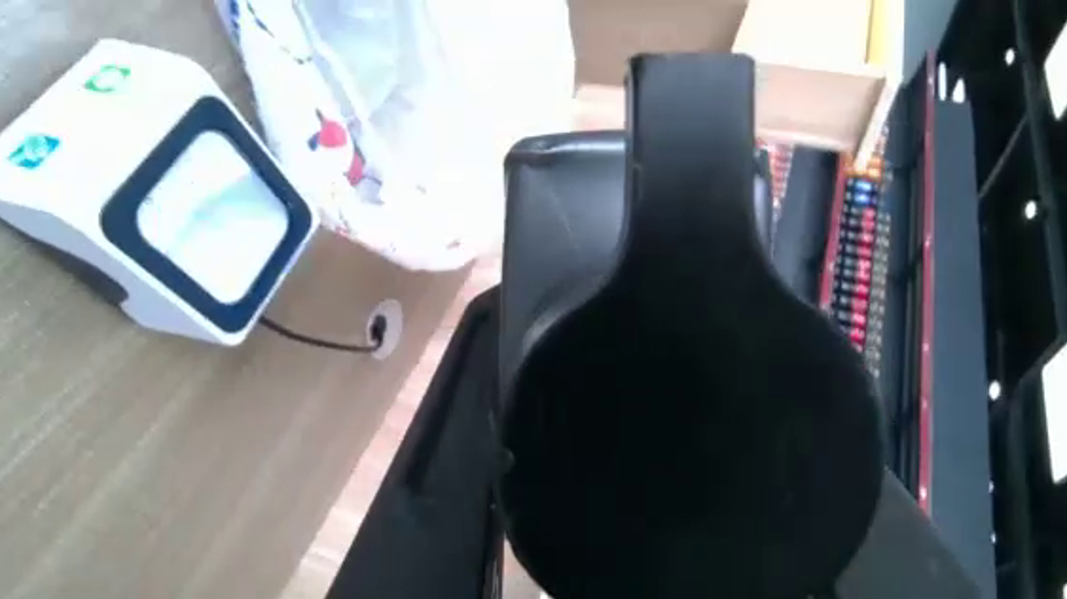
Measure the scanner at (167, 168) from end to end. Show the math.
Actual size ~ 9.3 cm
Endpoints: (93, 267), (223, 94)
Apparent size = sqrt((223 - 93)**2 + (267 - 94)**2) = 216 px
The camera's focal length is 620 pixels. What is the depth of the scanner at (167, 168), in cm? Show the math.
Distance = focal length * actual size / apparent size = 620 * 9.3 / 216 = 26.7 cm
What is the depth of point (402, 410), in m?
0.610
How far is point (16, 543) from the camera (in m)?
0.294
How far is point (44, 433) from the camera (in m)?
0.296
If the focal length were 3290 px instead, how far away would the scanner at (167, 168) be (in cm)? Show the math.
Distance = focal length * actual size / apparent size = 3290 * 9.3 / 216 = 141.7 cm
